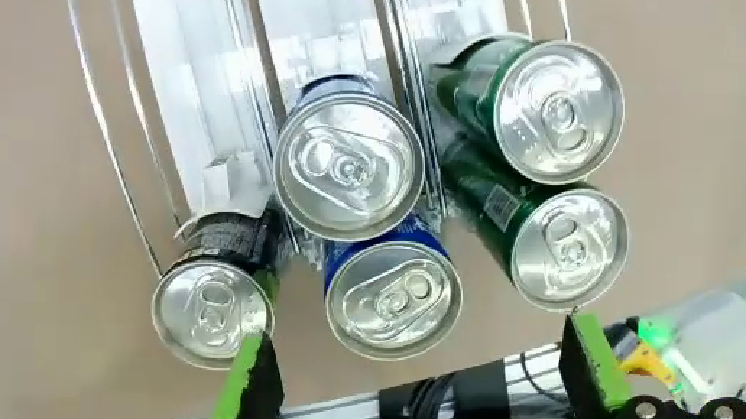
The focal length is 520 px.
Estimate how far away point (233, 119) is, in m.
0.298
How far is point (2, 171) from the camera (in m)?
0.291
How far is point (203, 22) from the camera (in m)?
0.278
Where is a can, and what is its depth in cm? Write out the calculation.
Pixel: (395, 295)
Edge pixels: (327, 312), (455, 272)
Span in the image = √((455 − 327)² + (312 − 272)²) = 134 px
Actual span ≈ 5.0 cm
Depth = focal length × actual span ÷ span in the image = 520 × 5.0 ÷ 134 = 19.4 cm
